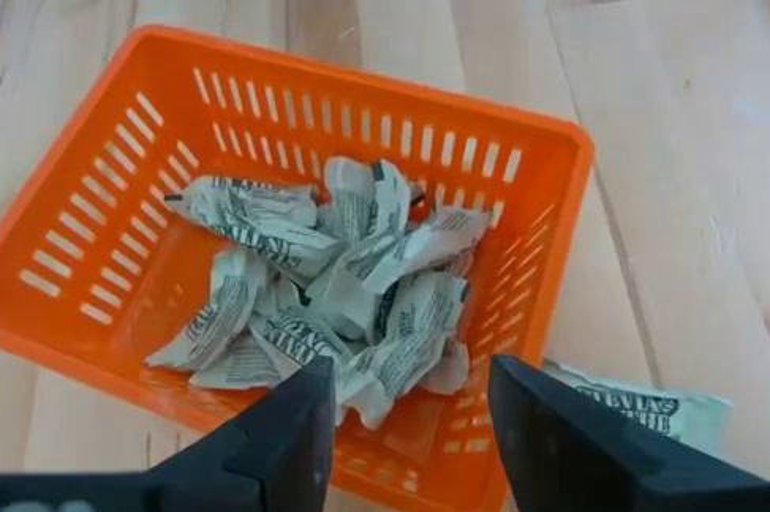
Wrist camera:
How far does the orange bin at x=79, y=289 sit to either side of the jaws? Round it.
Left: 4 inches.
